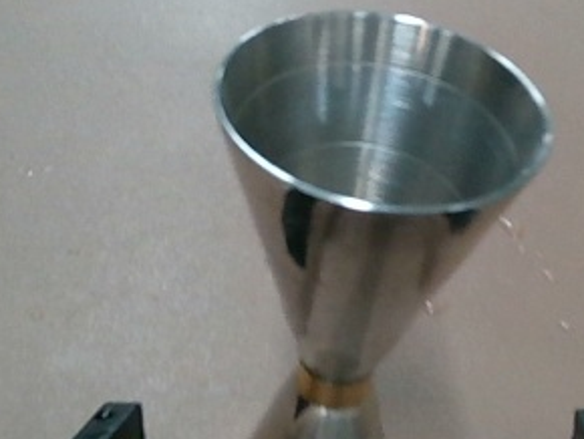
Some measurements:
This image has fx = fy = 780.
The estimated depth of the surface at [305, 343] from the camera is 14 centimeters.
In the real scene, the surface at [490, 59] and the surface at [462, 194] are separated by 2 centimeters, point to point.
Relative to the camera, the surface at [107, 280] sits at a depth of 24 centimeters.
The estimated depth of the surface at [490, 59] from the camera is 12 centimeters.
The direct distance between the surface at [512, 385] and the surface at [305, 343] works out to 10 centimeters.
